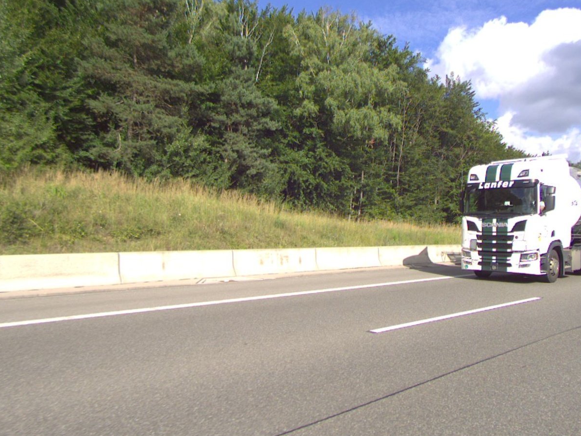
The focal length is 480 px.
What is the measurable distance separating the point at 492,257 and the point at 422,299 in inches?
228

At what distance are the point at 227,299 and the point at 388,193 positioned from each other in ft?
146

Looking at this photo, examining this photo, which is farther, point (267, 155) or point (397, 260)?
point (267, 155)

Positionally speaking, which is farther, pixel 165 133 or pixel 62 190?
pixel 165 133

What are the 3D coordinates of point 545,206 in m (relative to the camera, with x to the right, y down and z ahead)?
(7.68, -0.34, 14.60)

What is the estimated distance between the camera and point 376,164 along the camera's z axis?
48.7m

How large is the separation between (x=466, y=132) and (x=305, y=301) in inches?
2381

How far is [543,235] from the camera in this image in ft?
45.7

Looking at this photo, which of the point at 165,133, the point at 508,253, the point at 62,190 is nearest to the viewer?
the point at 508,253

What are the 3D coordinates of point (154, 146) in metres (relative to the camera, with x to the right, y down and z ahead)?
(-7.55, -3.79, 26.68)

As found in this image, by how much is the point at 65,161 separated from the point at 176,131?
22.2 feet

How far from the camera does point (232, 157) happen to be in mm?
30767

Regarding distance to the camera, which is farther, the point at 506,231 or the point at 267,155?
the point at 267,155

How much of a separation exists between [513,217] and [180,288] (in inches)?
386

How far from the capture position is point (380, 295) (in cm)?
1093

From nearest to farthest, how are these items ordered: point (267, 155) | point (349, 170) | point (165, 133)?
point (165, 133), point (267, 155), point (349, 170)

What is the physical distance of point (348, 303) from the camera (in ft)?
31.7

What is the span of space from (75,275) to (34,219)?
14.7 feet

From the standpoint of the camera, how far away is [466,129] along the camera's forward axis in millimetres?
61058

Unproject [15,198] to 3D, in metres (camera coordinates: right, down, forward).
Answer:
(-8.46, -0.58, 14.76)

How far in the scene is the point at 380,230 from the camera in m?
27.1

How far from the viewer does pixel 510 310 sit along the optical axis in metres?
9.00

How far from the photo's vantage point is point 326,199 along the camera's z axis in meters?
38.3
